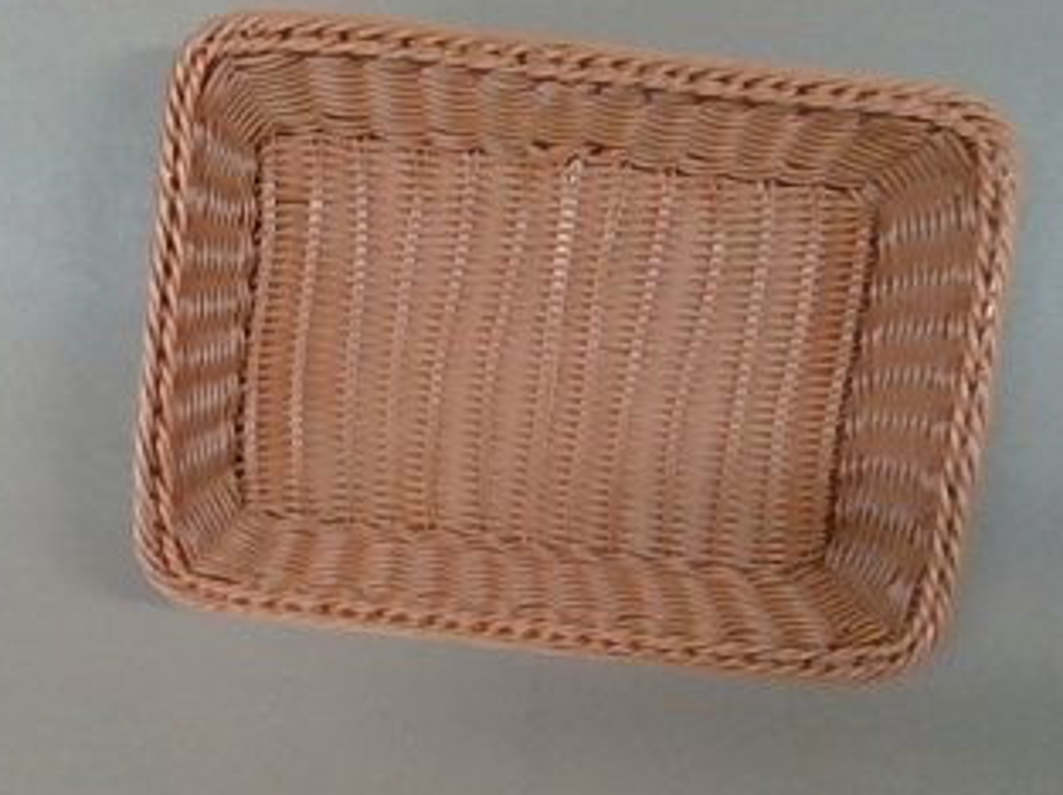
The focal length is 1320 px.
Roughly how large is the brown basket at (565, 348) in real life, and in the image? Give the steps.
Physical span: about 34.5 cm
Edges: (150, 297), (990, 396)
Span in pixels = sqrt((990 - 150)^2 + (396 - 297)^2) = 846 px
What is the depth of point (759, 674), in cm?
55.9
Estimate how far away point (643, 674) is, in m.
0.622
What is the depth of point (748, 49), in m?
0.580
